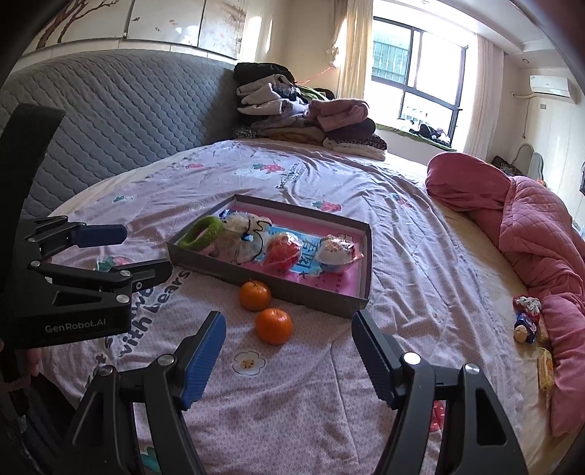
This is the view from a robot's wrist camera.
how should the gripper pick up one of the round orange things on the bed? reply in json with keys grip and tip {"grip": "gentle, one jaw on each side around the middle", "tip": "close slowly so it doesn't roll away or get squashed"}
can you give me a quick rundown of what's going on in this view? it's a bright bedroom seen from above the bed, with black gripper jaws reaching in from the bottom and left. on the patterned sheet there's a shallow box with several items inside and two round orange fruits next to it. folded clothes or blankets are piled at the far end, and a pink quilt is bunched up on the right.
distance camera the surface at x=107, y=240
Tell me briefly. Roughly 15.5 centimetres.
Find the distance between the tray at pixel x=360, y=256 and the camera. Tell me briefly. Roughly 33.1 centimetres from the viewpoint.
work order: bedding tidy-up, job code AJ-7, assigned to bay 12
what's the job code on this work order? the job code is AJ-7.
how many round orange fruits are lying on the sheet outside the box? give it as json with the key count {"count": 2}
